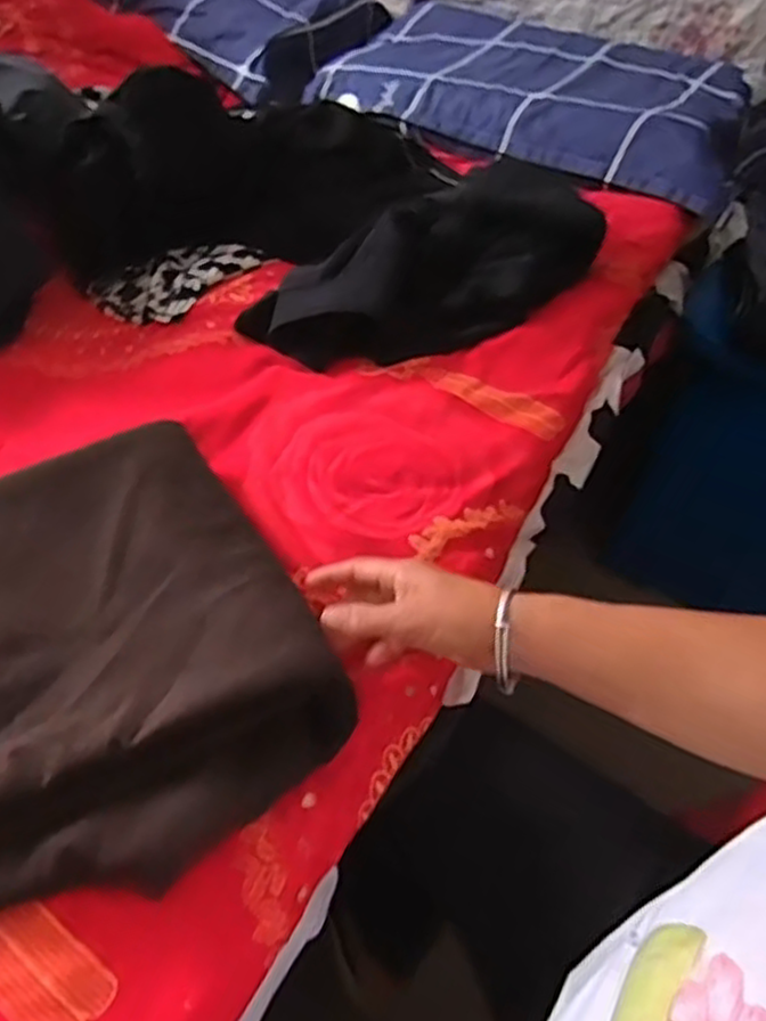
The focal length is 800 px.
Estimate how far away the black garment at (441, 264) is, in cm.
82.9
